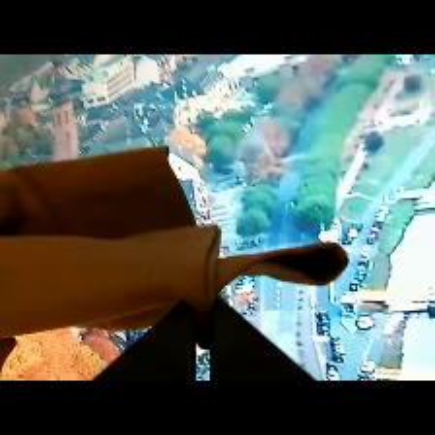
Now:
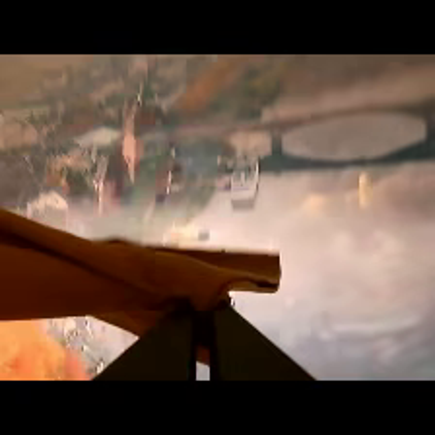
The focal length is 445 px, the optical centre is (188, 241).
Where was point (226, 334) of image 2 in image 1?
on the gripper
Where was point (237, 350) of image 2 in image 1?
on the gripper
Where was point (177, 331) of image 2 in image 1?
on the gripper
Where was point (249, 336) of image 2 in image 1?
on the gripper
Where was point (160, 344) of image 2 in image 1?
on the gripper
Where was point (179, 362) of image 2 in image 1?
on the gripper
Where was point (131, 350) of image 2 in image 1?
on the gripper
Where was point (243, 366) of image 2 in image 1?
on the gripper
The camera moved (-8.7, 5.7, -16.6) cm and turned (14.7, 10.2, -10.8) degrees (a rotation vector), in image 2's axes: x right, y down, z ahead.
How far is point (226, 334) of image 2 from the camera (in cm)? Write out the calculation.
In image 1: it moves with the camera, so can't triangulate
Depth ≈ 12.8 cm
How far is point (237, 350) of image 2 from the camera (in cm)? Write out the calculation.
In image 1: it moves with the camera, so can't triangulate
Depth ≈ 11.7 cm
